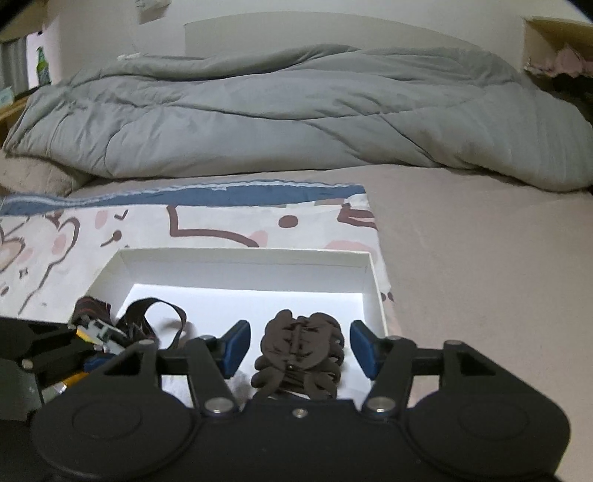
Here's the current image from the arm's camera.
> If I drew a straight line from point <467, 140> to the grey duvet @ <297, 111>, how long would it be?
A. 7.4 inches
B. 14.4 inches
B
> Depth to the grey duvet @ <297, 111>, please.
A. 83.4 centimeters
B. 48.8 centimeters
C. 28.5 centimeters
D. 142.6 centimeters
B
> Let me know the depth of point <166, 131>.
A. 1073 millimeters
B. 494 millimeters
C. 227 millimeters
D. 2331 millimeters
B
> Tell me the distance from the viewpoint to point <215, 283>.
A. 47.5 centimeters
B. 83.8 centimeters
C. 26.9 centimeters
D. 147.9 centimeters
C
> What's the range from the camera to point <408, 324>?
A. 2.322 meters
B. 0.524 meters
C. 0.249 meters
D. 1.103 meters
C
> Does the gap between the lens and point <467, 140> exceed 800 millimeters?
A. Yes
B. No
B
